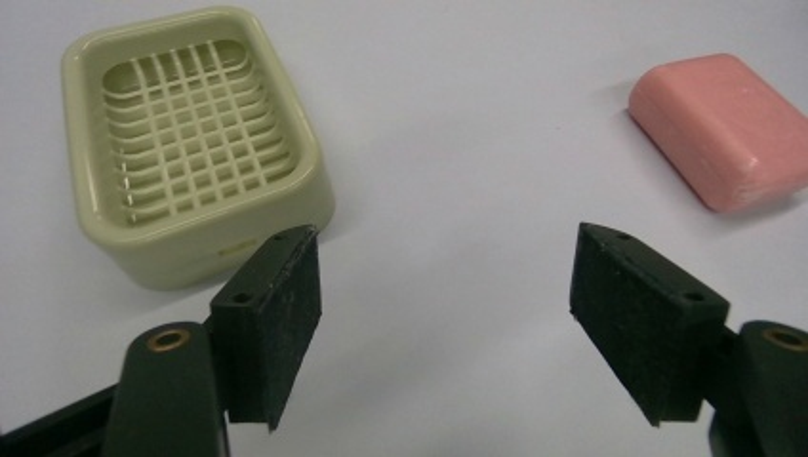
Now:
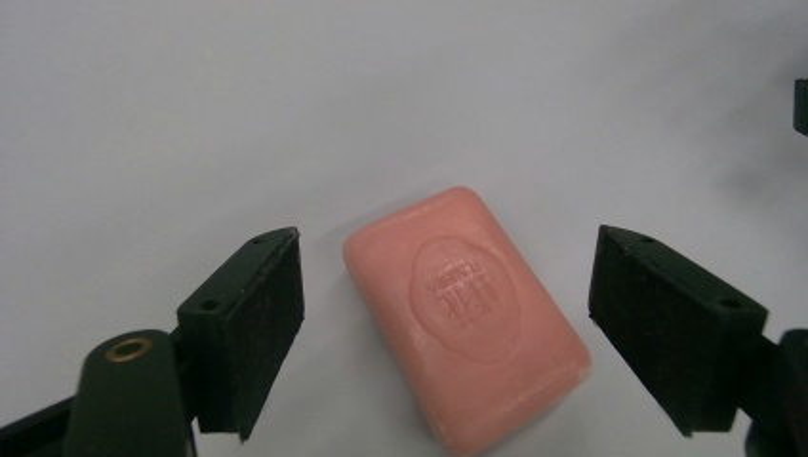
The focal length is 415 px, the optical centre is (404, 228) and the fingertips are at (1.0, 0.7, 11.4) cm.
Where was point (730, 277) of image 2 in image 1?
out of view
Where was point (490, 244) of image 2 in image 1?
[753, 85]
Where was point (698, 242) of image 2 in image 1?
out of view
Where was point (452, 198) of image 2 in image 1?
[719, 58]
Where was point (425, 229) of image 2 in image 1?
[705, 71]
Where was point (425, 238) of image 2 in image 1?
[707, 75]
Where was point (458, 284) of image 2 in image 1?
[737, 101]
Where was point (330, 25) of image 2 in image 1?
out of view
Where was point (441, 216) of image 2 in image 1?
[714, 65]
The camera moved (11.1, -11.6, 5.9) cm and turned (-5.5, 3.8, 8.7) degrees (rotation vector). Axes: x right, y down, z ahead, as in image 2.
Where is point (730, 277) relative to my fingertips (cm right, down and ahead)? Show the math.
In image 1: out of view, so can't triangulate
Estimated depth ≈ 16.5 cm
Right of the camera = (x - centre x) · depth / focal length = (730 - 404) · 16.5 / 415 = 13.0 cm
Down from the camera = (y - centre y) · depth / focal length = (277 - 228) · 16.5 / 415 = 1.9 cm
From the fingertips = (right, down, depth) - fingertips = (13.0, 1.9, 16.5) - (1.0, 0.7, 11.4) = (12.0, 1.2, 5.1) cm
Would closing now pinch that exact spot? no
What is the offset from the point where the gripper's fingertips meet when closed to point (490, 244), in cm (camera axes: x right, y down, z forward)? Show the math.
In image 1: (753, 85)
Lens distortion: small
Without the rotation = (753, 85) rotated by (5.5, -3.8, -8.7) degrees = (694, -2)
Parallax in y = -2 - 244 = -246 px
Pixels from centre = -2 - 228 = -230 px
Depth = (focal length · move down - pixels from centre · move ahead) / parallax = (415 · (-11.6) - (-230) · 5.9) / (-246) = (-4814 - (-1357)) / (-246) = -3457 / (-246) = 14.1 cm
Right of the camera = (x - centre x) · depth / focal length = (490 - 404) · 14.1 / 415 = 2.9 cm
Down from the camera = (y - centre y) · depth / focal length = (244 - 228) · 14.1 / 415 = 0.5 cm
From the fingertips = (right, down, depth) - fingertips = (2.9, 0.5, 14.1) - (1.0, 0.7, 11.4) = (1.9, -0.2, 2.7) cm
Would closing now pinch that exact spot? no
